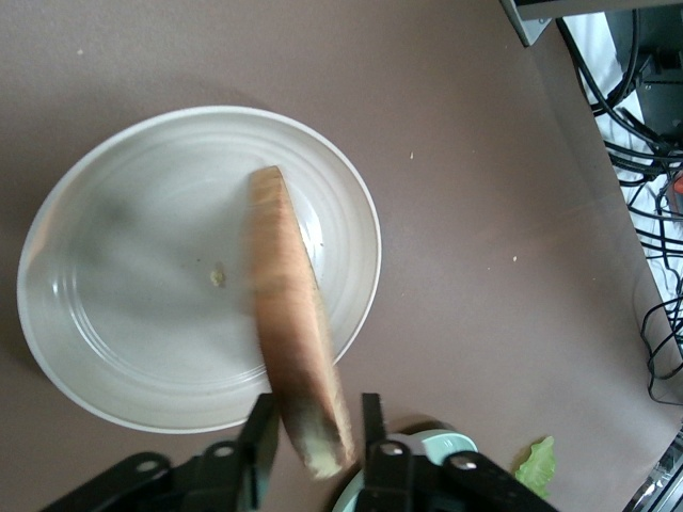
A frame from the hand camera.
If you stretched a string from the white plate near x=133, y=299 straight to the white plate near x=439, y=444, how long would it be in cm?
35.8 centimeters
